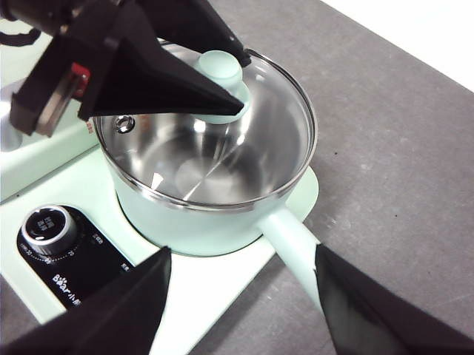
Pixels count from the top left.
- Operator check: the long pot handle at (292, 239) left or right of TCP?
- right
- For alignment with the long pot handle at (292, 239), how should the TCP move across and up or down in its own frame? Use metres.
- right 0.033m / down 0.050m
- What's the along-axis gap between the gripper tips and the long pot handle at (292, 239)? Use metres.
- 0.091m
